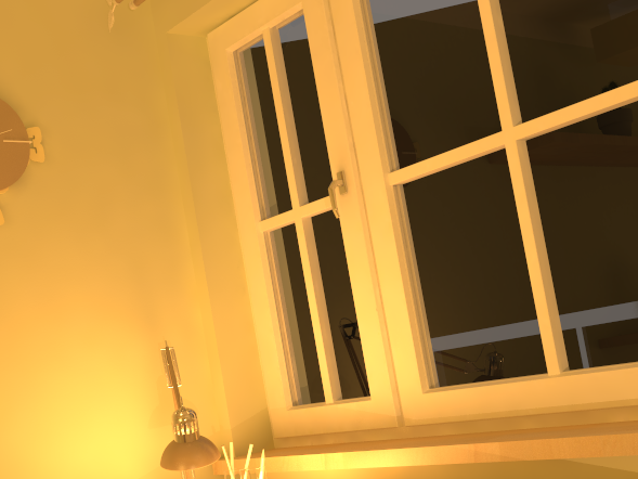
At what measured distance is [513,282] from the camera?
2.18 meters

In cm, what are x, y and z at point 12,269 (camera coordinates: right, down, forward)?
(-79, 8, 244)

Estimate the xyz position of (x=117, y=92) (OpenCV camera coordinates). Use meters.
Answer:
(-0.58, -0.42, 2.77)

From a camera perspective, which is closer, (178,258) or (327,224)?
(327,224)

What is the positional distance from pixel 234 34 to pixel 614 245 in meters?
1.34

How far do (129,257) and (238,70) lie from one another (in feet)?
2.13

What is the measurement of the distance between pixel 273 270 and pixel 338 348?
1.10 feet

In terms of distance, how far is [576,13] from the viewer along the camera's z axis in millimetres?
2049

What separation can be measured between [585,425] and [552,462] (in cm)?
14

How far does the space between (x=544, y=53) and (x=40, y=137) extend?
131 centimetres

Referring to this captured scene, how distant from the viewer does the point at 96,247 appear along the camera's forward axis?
2614mm

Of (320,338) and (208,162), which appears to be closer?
(320,338)

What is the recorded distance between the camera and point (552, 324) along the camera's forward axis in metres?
2.10

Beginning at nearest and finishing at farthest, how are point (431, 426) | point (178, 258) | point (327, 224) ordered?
point (431, 426) < point (327, 224) < point (178, 258)

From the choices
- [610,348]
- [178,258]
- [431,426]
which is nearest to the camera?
[610,348]

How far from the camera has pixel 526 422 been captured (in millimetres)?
2153

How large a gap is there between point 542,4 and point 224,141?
3.70ft

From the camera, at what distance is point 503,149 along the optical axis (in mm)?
2189

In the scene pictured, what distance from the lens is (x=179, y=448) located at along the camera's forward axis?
83.4 inches

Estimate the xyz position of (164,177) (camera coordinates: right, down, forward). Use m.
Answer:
(-0.45, -0.18, 2.82)

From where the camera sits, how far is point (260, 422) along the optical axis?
9.15ft

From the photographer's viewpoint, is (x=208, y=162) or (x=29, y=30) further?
(x=208, y=162)

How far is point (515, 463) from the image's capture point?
2.00 m
